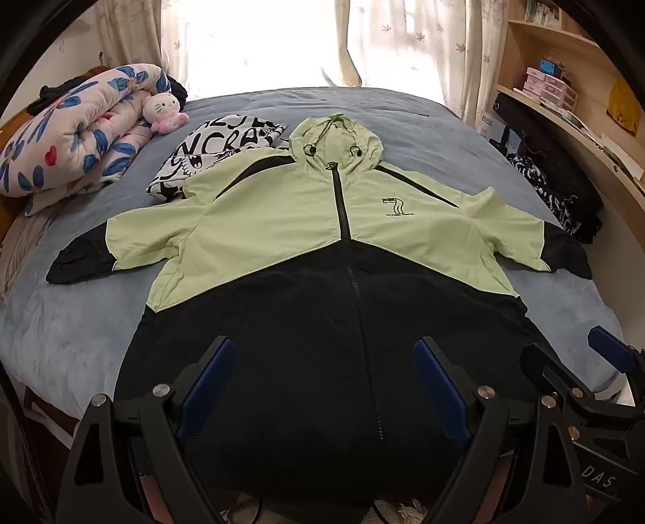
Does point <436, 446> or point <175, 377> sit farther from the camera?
The farther one is point <175, 377>.
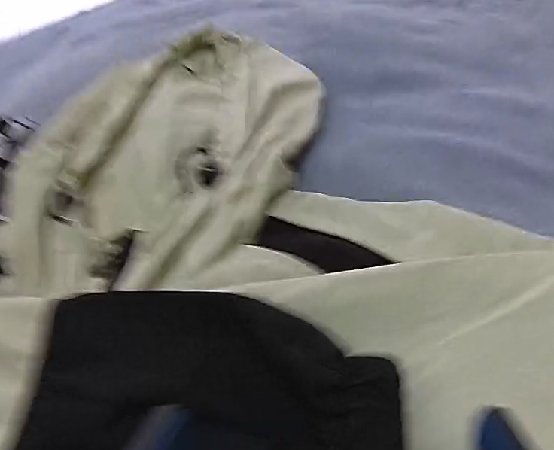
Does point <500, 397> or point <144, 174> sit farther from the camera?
The farther one is point <144, 174>.
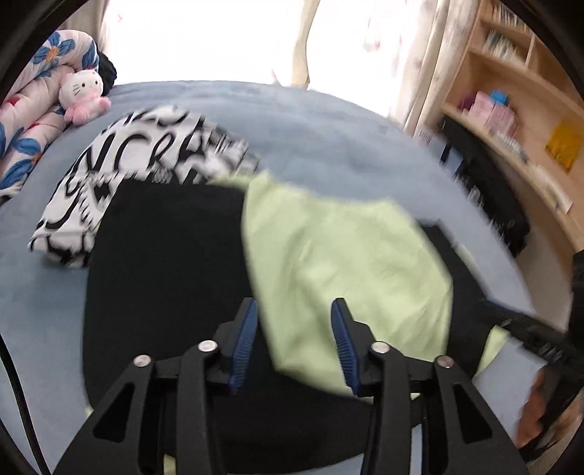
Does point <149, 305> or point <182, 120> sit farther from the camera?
The farther one is point <182, 120>.
